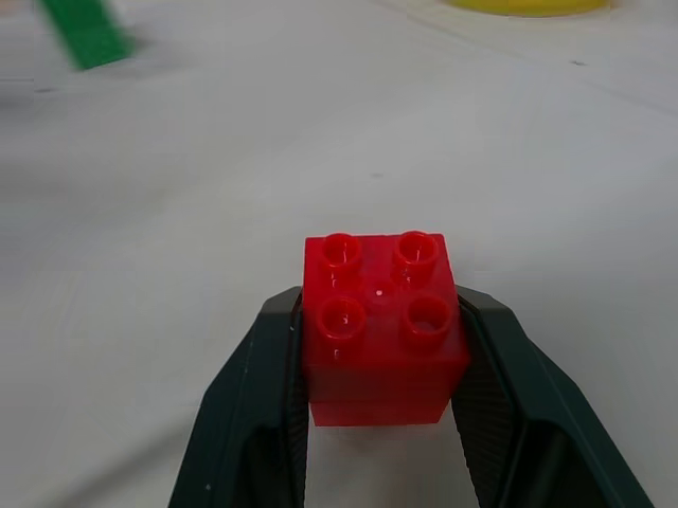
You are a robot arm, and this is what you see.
The cube at (385, 328) is how far from the camera? I need it in centimetres. 7.5 centimeters
Between the cube at (385, 328) and the point at (409, 275), how far is it? I need it in centimetres. 1.2 centimeters
Distance of the point at (323, 388) from the lens? I need it in centimetres. 7.8 centimeters
Tell me the distance from the viewpoint to the point at (413, 368). I need it in centimetres. 7.2 centimeters
How much distance separates the camera from the point at (409, 275)? I need it in centimetres. 8.0 centimeters
Please determine how far apart the point at (428, 411) and the point at (323, 388) are. I need it in centimetres. 2.4 centimeters
What's the distance between the point at (338, 236) and the point at (303, 298)? I need it in centimetres. 1.4 centimeters
